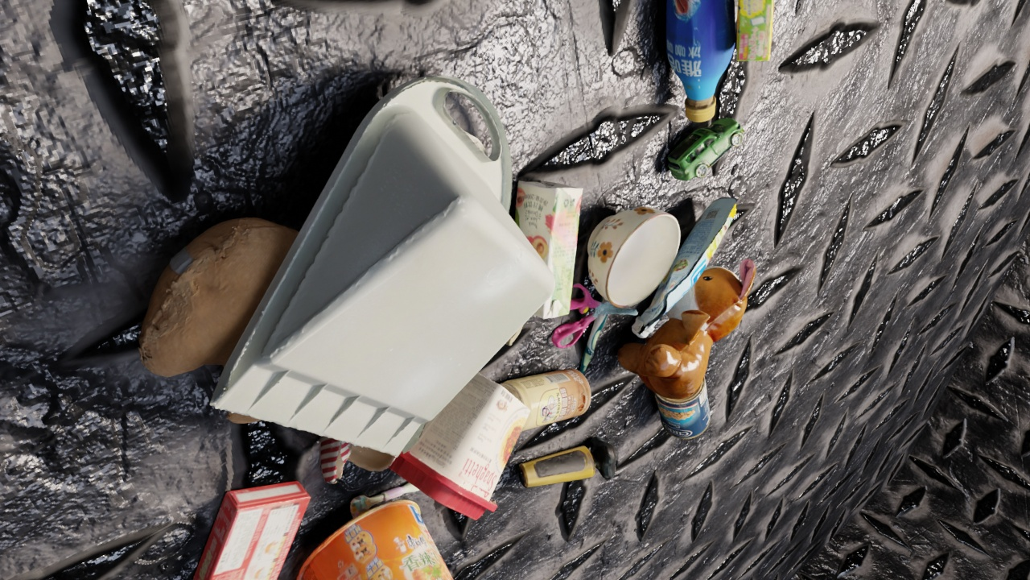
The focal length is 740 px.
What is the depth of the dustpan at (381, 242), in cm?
56.8
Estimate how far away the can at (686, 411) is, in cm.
109.2
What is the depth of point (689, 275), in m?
0.844
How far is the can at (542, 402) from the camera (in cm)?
85.3
